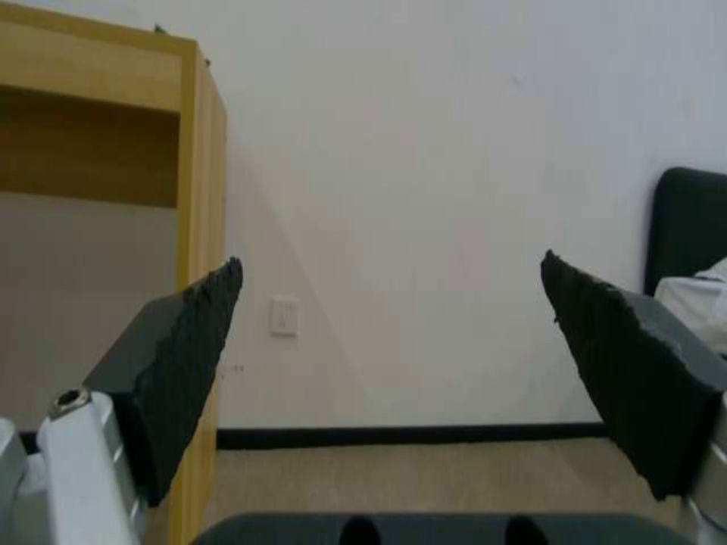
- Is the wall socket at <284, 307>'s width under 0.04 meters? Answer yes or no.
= No.
